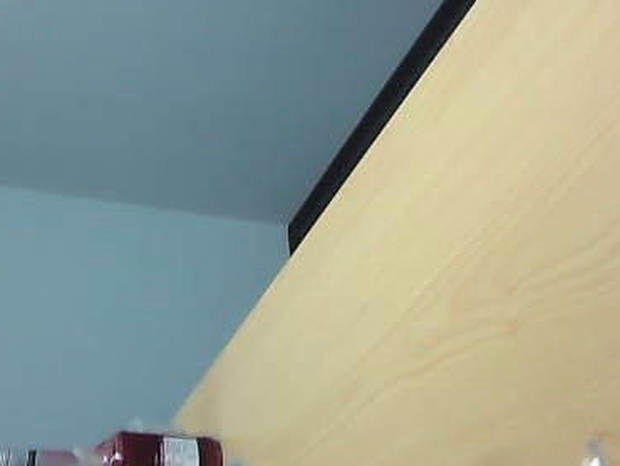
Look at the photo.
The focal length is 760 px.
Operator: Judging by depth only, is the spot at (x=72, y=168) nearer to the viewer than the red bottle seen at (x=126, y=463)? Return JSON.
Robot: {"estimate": false}
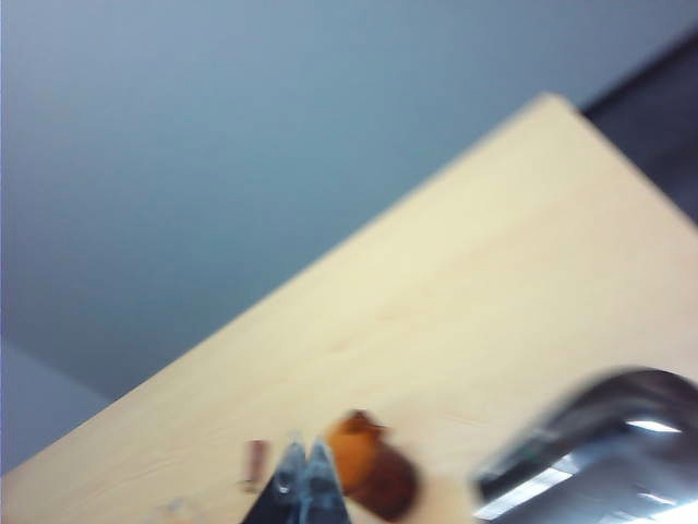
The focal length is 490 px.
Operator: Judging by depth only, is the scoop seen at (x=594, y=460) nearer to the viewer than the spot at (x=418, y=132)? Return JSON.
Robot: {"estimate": true}
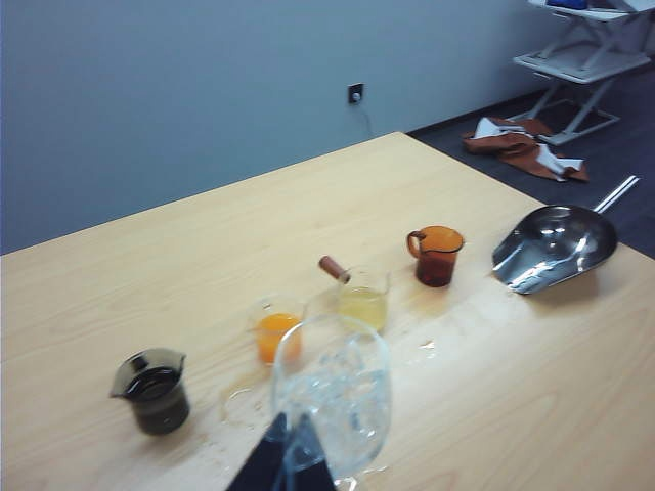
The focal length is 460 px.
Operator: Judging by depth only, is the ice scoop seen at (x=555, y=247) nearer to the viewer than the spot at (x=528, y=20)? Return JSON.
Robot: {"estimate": true}
